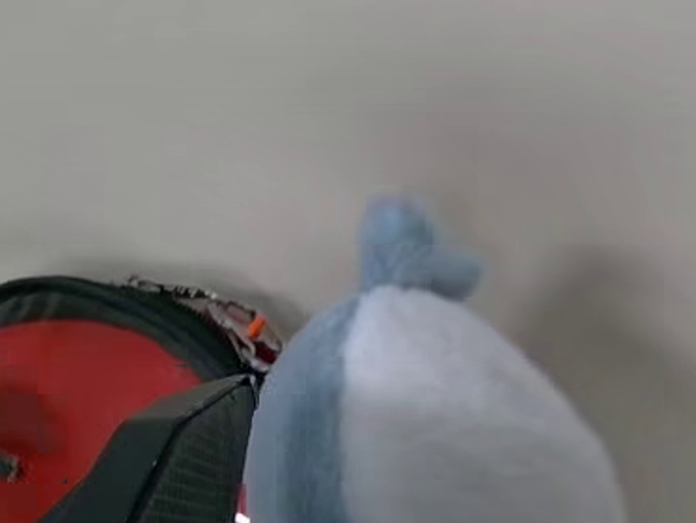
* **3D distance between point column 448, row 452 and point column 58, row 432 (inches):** 5.3
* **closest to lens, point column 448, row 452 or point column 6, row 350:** point column 448, row 452
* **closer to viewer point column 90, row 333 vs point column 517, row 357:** point column 517, row 357
